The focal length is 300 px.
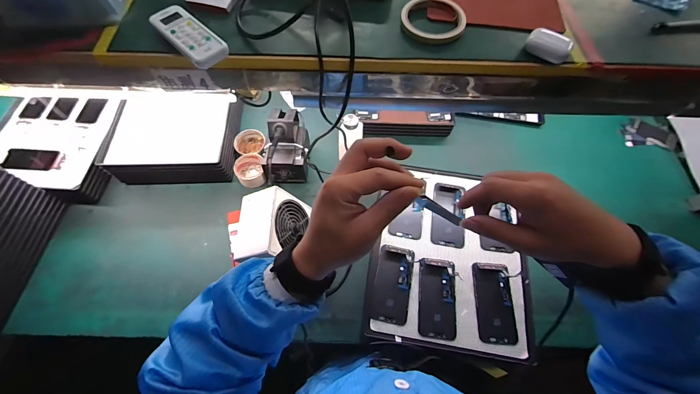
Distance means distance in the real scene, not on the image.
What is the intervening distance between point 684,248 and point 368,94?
0.405 m

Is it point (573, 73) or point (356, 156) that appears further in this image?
point (573, 73)

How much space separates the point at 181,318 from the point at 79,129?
2.772 ft

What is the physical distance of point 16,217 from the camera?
0.691 meters

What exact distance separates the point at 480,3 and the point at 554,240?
1.335ft

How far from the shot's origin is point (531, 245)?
0.269 m

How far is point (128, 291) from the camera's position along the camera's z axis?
0.735m

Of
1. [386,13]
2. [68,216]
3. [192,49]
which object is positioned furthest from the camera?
[68,216]

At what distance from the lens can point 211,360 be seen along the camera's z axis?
11.61 inches

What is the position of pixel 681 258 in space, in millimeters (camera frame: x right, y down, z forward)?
(292, 54, 265)

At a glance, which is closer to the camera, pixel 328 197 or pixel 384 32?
pixel 328 197

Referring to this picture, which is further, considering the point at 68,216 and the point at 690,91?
the point at 68,216

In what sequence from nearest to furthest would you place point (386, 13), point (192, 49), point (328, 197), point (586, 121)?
point (328, 197), point (192, 49), point (386, 13), point (586, 121)

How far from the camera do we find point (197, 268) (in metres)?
0.759

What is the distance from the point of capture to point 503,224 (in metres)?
0.281

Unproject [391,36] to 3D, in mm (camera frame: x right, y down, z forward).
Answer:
(61, -236, 441)

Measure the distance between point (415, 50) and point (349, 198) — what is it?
0.301m

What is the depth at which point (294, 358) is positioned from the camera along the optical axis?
34.66 inches

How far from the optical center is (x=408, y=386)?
0.413 m

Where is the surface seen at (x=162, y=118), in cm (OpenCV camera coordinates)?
(-54.4, -22.9, 87.3)

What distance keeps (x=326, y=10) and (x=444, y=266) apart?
1.634 feet

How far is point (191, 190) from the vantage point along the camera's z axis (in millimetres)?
850

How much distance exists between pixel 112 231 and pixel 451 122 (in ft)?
3.241
